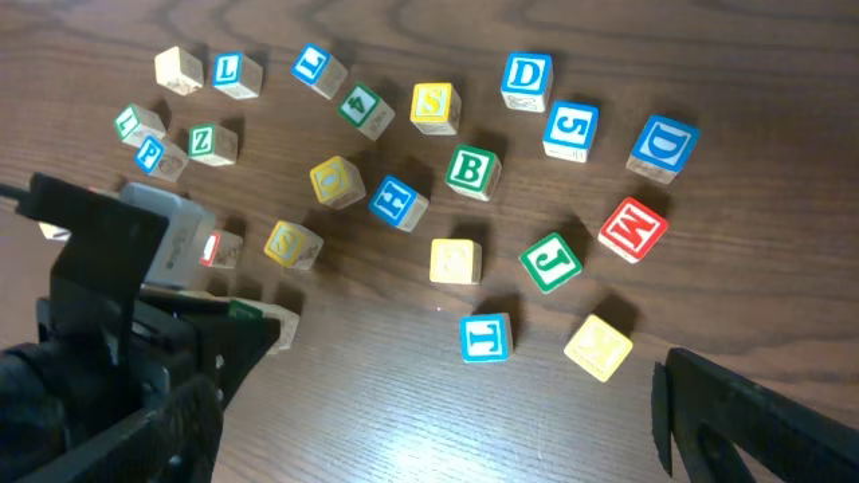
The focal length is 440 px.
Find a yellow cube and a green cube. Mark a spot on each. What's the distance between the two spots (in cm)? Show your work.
Yellow cube: at (597, 349), depth ≈ 26.7 cm
Green cube: at (553, 266), depth ≈ 28.2 cm
Offset across the image ≈ 5.5 cm
Depth offset = 28.2 − 26.7 = 1.5 cm
Distance = √(offset across the image² + depth offset²) = √(5.5² + 1.5²) = 5.7 cm
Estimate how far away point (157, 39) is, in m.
0.478
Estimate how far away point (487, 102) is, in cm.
34.2
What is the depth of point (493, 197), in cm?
33.1
